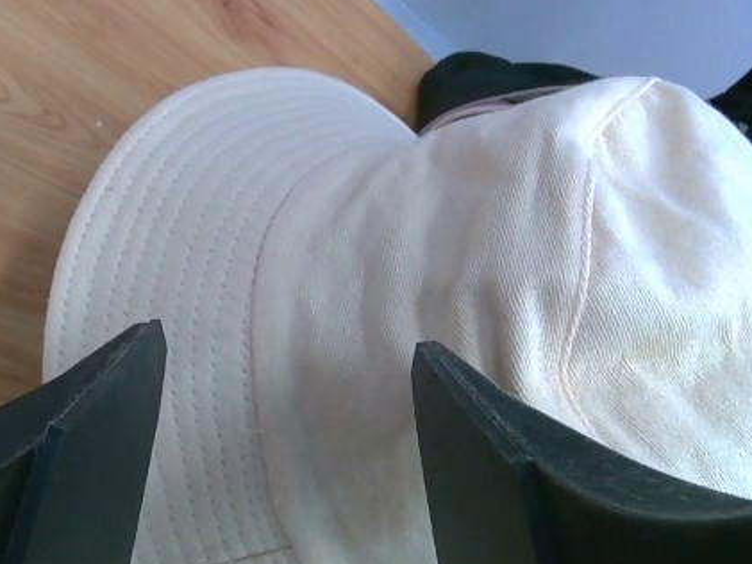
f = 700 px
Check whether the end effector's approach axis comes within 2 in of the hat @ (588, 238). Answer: No.
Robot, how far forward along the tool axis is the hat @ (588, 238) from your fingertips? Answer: 1.8 cm.
